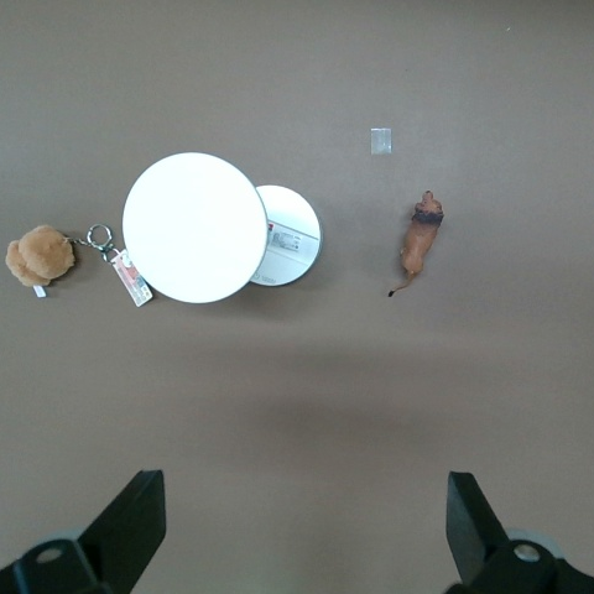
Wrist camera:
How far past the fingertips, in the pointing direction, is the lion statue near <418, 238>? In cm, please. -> 38.4 cm.
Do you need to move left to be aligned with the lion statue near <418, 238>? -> No.
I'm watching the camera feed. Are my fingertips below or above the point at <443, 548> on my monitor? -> Above.
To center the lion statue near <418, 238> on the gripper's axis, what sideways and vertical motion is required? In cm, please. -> 10.0 cm to the right, 10.1 cm up.
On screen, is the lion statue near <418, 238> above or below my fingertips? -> Above.
